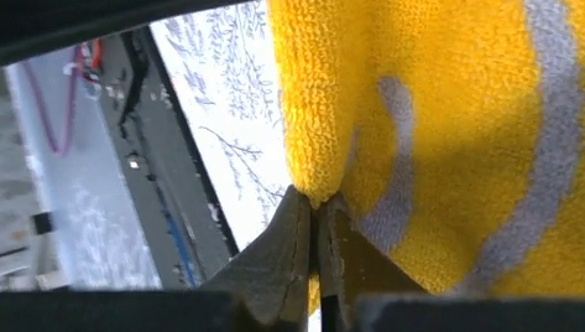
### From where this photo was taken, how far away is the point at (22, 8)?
Roughly 9.0 cm from the viewpoint.

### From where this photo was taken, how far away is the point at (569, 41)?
Roughly 10.5 cm from the viewpoint.

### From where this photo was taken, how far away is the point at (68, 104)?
Roughly 48.5 cm from the viewpoint.

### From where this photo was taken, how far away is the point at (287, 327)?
Roughly 4.4 cm from the viewpoint.

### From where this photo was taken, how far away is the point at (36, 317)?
Roughly 3.5 cm from the viewpoint.

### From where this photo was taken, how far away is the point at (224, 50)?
Roughly 24.4 cm from the viewpoint.

